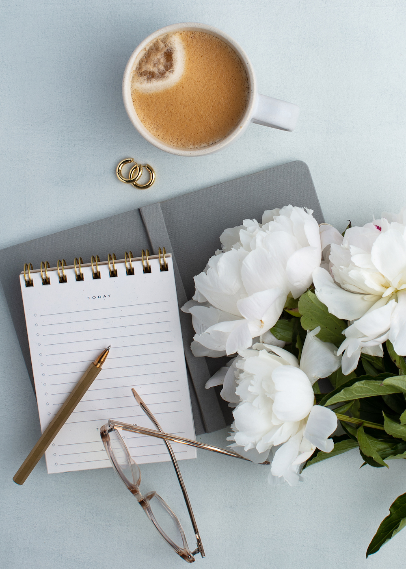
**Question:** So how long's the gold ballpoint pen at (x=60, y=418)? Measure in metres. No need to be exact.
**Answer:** My estimate is 0.13 metres.

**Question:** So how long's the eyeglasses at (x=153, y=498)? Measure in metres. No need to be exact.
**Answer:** My estimate is 0.14 metres.

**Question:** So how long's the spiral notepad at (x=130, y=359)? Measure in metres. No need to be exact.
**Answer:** My estimate is 0.17 metres.

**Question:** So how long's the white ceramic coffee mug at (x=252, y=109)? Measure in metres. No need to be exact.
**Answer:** My estimate is 0.13 metres.

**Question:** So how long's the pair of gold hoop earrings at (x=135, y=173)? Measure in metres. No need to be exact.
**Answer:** My estimate is 0.03 metres.

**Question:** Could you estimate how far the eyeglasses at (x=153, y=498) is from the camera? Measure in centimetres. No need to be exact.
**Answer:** Estimated at 40 centimetres.

